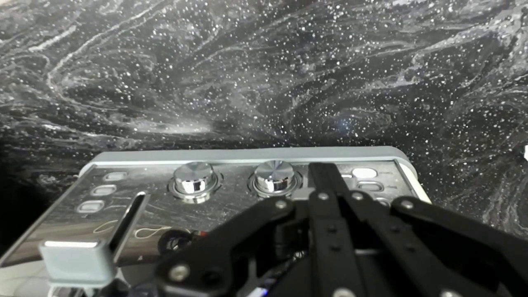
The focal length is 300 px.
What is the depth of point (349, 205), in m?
0.12
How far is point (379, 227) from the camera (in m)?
0.10
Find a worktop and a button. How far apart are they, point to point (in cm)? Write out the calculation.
Worktop: pixel (247, 82), depth: about 23.4 cm
Button: pixel (364, 173), depth: about 21.4 cm
Gap across the image: about 10.8 cm
Depth gap = 23.4 - 21.4 = 2.0 cm
Total distance = sqrt(gap across the image^2 + depth gap^2) = sqrt(10.8^2 + 2.0^2) = 11.0 cm
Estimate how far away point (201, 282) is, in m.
0.09
